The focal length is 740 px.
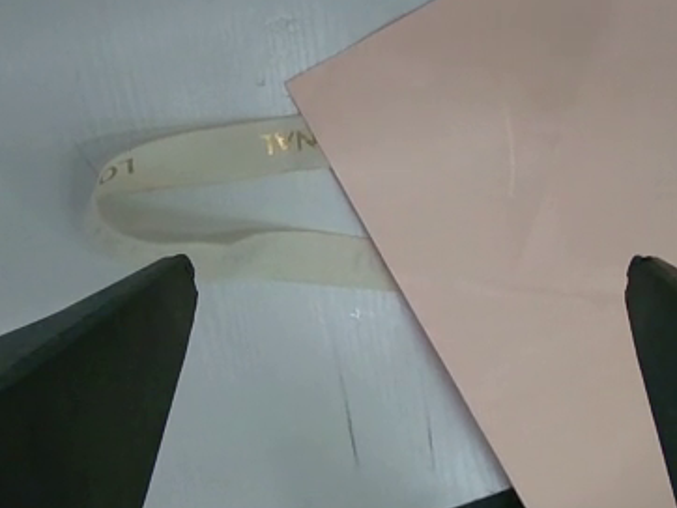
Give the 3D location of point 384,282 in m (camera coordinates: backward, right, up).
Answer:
(-0.361, 0.023, -0.014)

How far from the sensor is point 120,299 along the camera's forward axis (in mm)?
120

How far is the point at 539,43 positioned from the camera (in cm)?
34.5

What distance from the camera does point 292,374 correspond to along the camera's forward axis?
36.3 centimetres

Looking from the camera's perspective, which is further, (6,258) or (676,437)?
(6,258)

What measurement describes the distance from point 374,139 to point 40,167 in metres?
0.143

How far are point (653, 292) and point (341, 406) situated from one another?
260 mm

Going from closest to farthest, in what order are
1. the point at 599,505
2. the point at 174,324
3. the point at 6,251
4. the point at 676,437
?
the point at 676,437 < the point at 174,324 < the point at 6,251 < the point at 599,505

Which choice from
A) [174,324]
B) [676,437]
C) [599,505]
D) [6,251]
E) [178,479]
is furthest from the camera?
[599,505]

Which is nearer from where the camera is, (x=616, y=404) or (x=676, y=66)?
(x=676, y=66)

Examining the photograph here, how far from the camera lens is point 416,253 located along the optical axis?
0.359 m

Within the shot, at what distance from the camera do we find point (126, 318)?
0.396 feet

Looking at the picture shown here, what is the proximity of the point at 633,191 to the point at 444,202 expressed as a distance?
0.109 m

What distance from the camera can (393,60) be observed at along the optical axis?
33.2 cm

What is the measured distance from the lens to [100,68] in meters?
0.307

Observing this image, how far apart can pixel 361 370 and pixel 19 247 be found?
0.164 meters

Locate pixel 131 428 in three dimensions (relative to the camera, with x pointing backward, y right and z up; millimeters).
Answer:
(-124, -33, -28)

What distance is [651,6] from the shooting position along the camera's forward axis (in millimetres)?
353

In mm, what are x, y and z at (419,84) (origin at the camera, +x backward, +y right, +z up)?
(-338, 38, 79)

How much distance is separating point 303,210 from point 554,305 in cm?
14.5

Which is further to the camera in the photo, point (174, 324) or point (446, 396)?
point (446, 396)

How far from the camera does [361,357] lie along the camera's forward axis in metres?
0.369
